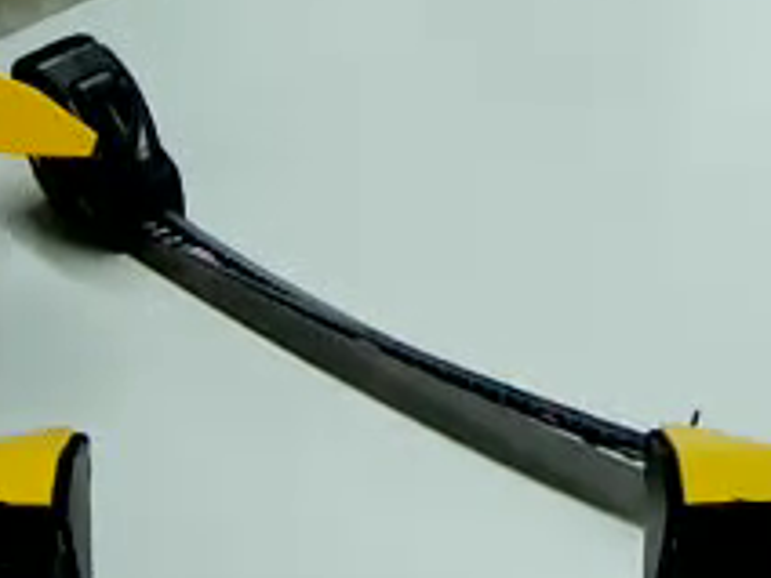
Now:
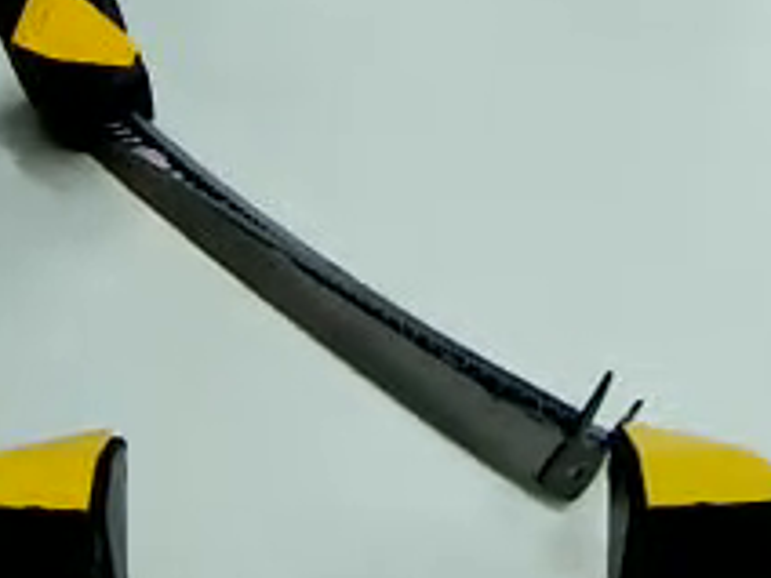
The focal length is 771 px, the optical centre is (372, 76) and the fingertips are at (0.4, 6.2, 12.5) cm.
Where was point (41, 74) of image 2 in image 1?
[54, 175]
